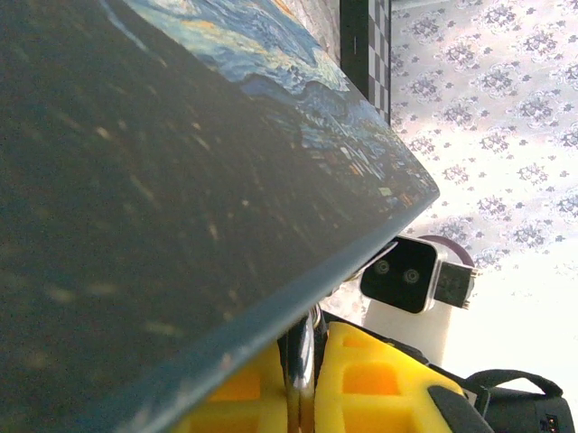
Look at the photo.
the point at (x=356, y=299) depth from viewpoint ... 64 centimetres.
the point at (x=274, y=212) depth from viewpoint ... 6 centimetres.
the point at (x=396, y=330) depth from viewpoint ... 21 centimetres.
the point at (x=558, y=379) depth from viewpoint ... 64 centimetres.
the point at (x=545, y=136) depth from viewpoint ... 63 centimetres.
